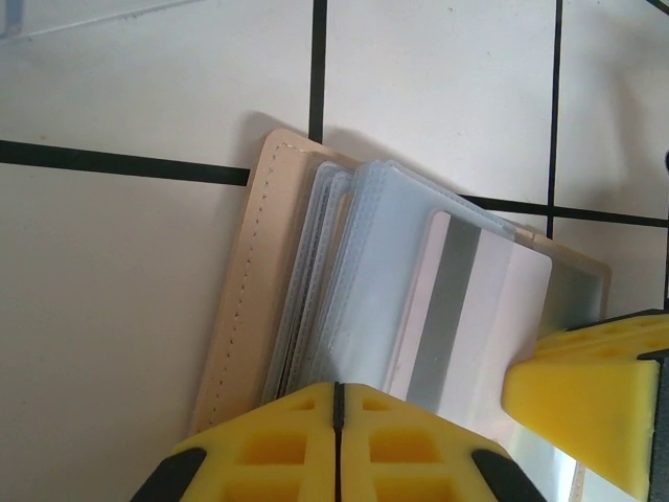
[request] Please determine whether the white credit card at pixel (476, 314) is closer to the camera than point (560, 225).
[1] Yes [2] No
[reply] 1
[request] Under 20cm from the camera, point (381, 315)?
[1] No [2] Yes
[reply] 2
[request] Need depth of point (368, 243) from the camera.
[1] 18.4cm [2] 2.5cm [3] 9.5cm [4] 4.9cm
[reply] 3
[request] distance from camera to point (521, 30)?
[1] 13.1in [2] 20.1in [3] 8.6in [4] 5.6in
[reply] 4
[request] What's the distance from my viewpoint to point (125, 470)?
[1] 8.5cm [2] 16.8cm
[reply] 1
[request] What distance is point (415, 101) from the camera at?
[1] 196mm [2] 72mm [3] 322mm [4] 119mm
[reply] 4
